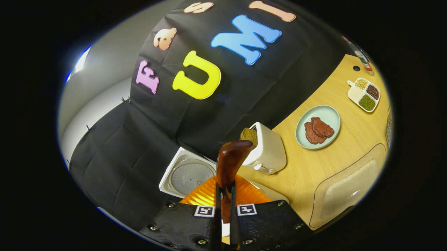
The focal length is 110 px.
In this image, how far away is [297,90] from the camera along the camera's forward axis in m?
0.51

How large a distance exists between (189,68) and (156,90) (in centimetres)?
37.6

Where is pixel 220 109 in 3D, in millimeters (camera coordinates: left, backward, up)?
(21, -729, 136)

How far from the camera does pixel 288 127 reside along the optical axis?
1.675ft

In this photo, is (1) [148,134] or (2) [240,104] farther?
(1) [148,134]

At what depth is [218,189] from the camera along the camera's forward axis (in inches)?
3.86

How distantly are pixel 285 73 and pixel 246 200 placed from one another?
649 mm

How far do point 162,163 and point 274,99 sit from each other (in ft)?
3.66

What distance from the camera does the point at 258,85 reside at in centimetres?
57.0

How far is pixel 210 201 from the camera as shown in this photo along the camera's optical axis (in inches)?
3.00

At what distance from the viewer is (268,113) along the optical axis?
2.177ft

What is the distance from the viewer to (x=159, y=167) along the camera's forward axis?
89.4 centimetres

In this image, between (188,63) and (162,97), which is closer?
(188,63)

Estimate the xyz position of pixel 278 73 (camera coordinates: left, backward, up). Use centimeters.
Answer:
(-29.4, -48.9, 33.4)

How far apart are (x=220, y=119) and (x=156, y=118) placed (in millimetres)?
643

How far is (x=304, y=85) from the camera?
474 mm

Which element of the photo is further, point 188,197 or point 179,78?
point 179,78
